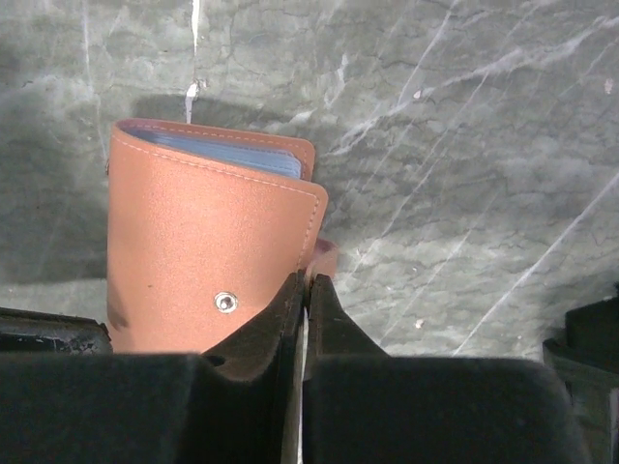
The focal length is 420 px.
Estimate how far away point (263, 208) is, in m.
0.141
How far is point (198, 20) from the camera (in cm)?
14.4
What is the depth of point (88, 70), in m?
0.147
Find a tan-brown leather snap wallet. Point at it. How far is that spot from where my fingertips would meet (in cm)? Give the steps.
Where the fingertips would meet: pixel (309, 283), depth ≈ 14.9 cm
Tan-brown leather snap wallet: pixel (220, 203), depth ≈ 14.0 cm
Forward = object depth - fingertip depth = 14.0 - 14.9 = -0.9 cm
Right of the fingertips ≈ -3.0 cm
Down from the fingertips ≈ -2.8 cm
Straight-line distance = √(forward² + right² + down²) = √((-0.9)² + (-3.0)² + (-2.8)²) = 4.2 cm
